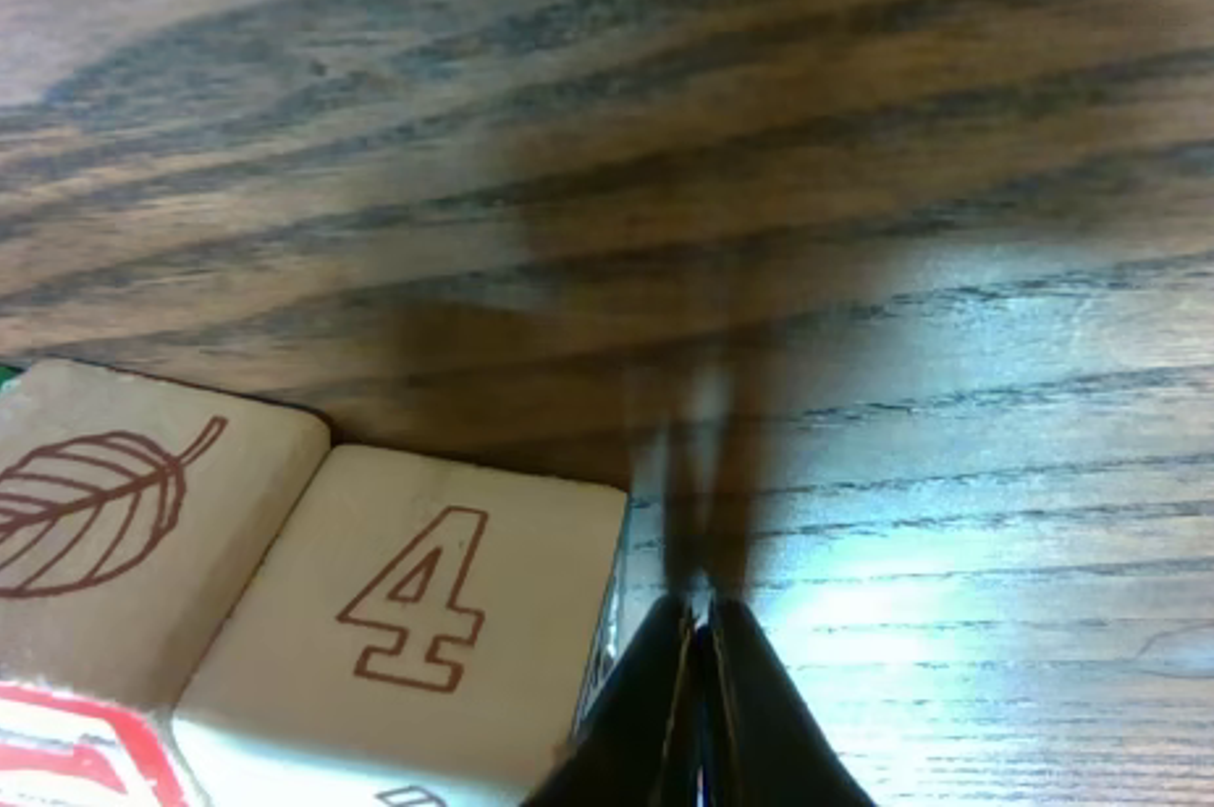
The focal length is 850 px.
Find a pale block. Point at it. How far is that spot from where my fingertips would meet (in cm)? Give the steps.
Where the fingertips would meet: pixel (693, 644), depth ≈ 9.5 cm
Pale block: pixel (384, 687), depth ≈ 6.9 cm
Forward = object depth - fingertip depth = 6.9 - 9.5 = -2.6 cm
Right of the fingertips ≈ -2.5 cm
Down from the fingertips ≈ -0.6 cm
Straight-line distance = √(forward² + right² + down²) = √((-2.6)² + (-2.5)² + (-0.6)²) = 3.7 cm
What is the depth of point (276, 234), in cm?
7.1
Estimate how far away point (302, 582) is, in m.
0.075
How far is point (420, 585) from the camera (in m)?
0.076
